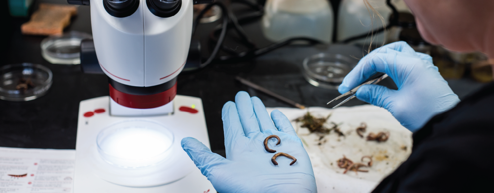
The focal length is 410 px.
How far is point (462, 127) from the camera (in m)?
0.324
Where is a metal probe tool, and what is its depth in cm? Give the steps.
Pixel: (269, 92)
Endpoints: (235, 77), (304, 108)
Span in the image = √((304 - 235)² + (108 - 77)²) = 76 px
Real span ≈ 12.2 cm
Depth = focal length · real span / span in the image = 410 · 12.2 / 76 = 65.8 cm
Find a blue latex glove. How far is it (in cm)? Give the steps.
Pixel: (409, 82)
Endpoints: (356, 65), (455, 104)
Span in the image = √((455 - 356)² + (104 - 65)²) = 106 px
Real span ≈ 13.6 cm
Depth = focal length · real span / span in the image = 410 · 13.6 / 106 = 52.6 cm
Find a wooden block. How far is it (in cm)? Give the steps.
Pixel: (49, 19)
Endpoints: (20, 30), (76, 9)
Span in the image = √((76 - 20)² + (30 - 9)²) = 60 px
Real span ≈ 11.0 cm
Depth = focal length · real span / span in the image = 410 · 11.0 / 60 = 75.2 cm
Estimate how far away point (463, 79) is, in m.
0.703
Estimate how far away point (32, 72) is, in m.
0.643
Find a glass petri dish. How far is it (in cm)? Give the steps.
Pixel: (135, 143)
Endpoints: (97, 144), (172, 142)
Span in the image = √((172 - 97)² + (144 - 142)²) = 75 px
Real span ≈ 9.5 cm
Depth = focal length · real span / span in the image = 410 · 9.5 / 75 = 51.9 cm
